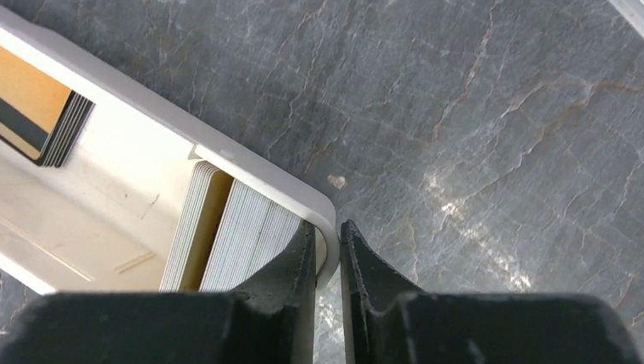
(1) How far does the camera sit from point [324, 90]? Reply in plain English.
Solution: It's roughly 19.1 centimeters from the lens.
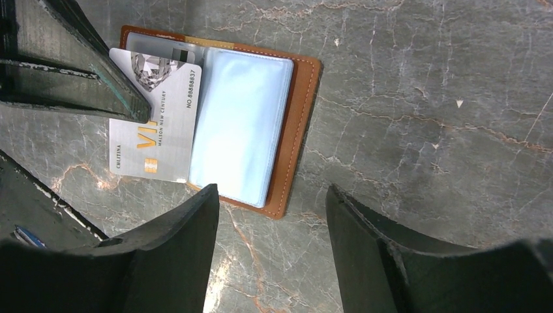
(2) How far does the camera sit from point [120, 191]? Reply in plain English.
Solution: It's roughly 24.6 centimeters from the lens.
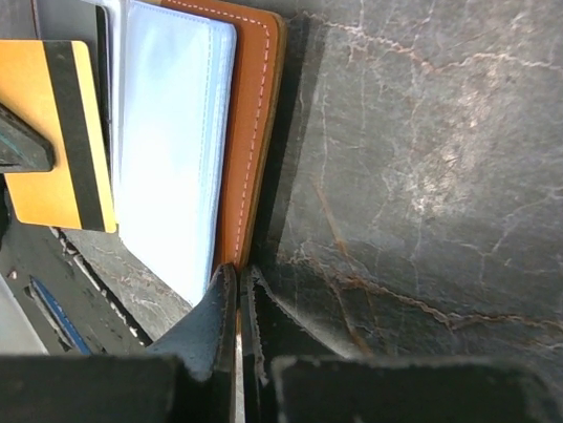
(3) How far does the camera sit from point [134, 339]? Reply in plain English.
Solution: It's roughly 22.9 centimeters from the lens.
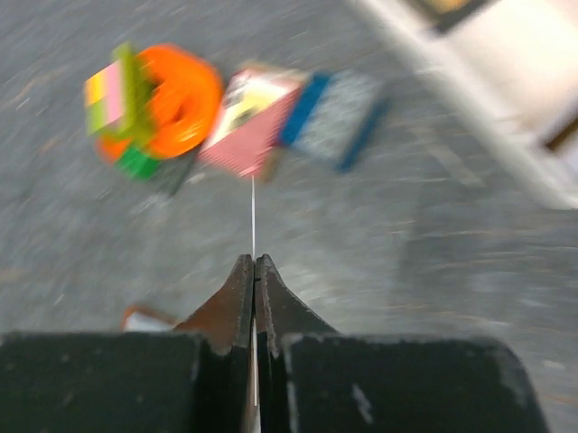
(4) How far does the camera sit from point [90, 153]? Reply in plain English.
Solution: It's roughly 44.5 centimeters from the lens.
